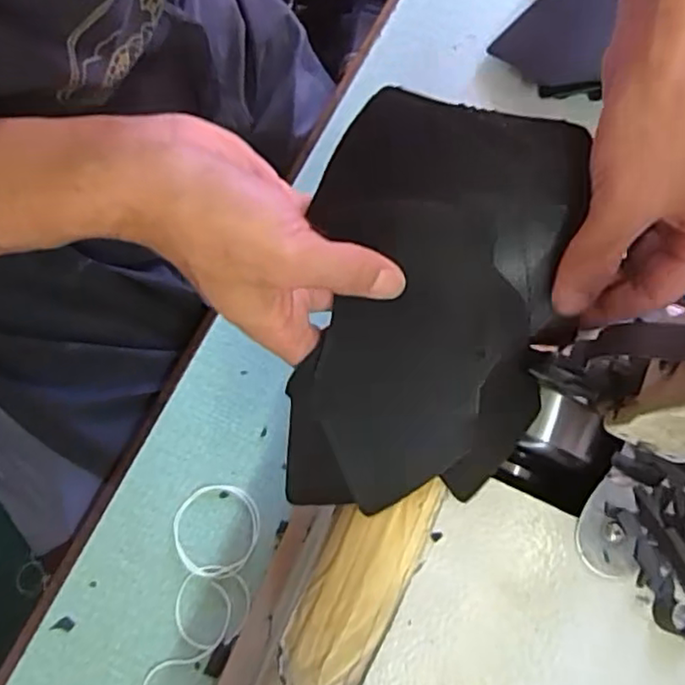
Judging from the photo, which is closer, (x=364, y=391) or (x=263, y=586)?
(x=364, y=391)

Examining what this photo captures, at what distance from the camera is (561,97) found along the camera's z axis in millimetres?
501

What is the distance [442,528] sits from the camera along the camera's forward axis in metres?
0.292

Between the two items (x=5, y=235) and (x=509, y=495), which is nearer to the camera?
(x=5, y=235)

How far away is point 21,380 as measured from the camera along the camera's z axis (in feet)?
1.397

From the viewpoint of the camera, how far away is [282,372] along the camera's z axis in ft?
1.469

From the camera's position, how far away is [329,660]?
27.9 cm

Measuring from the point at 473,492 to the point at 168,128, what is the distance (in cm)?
20.6

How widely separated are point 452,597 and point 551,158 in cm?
20.5

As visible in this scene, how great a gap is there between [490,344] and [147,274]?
0.863ft

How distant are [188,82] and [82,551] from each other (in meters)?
0.312

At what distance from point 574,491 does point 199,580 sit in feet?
0.831

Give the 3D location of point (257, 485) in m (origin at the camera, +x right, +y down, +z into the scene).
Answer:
(-0.058, 0.098, 0.433)

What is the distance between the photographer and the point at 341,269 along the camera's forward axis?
266 millimetres

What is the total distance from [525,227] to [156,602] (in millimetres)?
331

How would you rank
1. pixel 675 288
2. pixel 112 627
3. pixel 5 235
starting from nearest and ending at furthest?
pixel 5 235
pixel 675 288
pixel 112 627

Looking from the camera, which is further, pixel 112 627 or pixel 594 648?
pixel 112 627

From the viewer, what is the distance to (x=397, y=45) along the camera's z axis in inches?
20.12

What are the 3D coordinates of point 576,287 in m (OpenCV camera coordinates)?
(0.105, -0.024, 0.283)

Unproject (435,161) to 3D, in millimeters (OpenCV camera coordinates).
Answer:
(43, -84, 292)

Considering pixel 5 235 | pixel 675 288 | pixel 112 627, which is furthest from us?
pixel 112 627

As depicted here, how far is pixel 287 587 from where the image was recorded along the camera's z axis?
1.317 ft

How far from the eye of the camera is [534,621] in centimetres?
28.9
